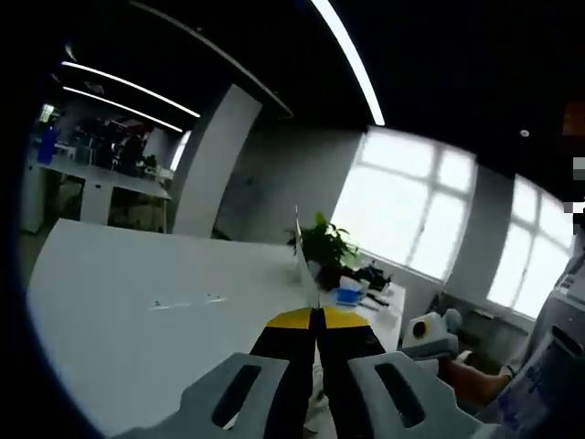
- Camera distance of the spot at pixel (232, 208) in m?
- The range from the camera to the spot at pixel (232, 208) is 3.32m.
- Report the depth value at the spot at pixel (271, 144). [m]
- From the lens, the spot at pixel (271, 144) is about 3.19m away.
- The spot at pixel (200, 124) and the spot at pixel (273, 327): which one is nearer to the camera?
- From the camera's viewpoint, the closer of the spot at pixel (200, 124) and the spot at pixel (273, 327) is the spot at pixel (273, 327).
